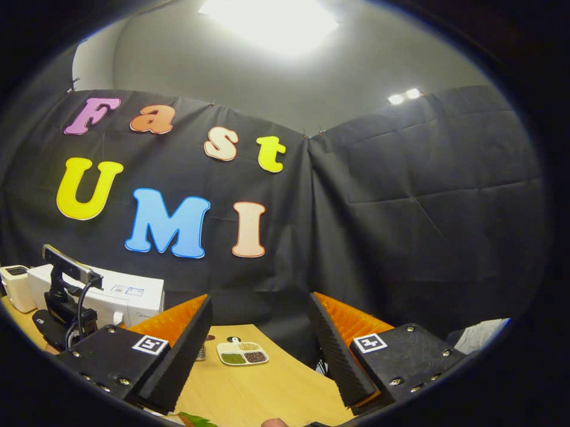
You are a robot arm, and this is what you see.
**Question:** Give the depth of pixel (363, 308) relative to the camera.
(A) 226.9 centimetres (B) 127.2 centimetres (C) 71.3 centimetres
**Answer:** (C) 71.3 centimetres

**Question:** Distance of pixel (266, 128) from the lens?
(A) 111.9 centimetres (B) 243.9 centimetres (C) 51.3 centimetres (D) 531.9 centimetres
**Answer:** (A) 111.9 centimetres

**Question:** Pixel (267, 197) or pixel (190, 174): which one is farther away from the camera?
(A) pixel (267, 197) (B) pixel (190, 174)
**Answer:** (A) pixel (267, 197)

